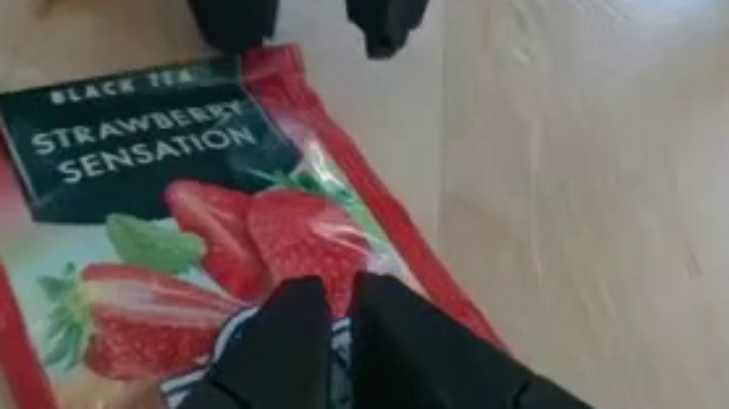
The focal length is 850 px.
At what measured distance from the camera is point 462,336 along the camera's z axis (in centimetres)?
8.8

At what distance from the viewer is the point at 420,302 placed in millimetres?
98

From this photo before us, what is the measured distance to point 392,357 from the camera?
8.6 cm

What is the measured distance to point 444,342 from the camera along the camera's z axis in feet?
0.282
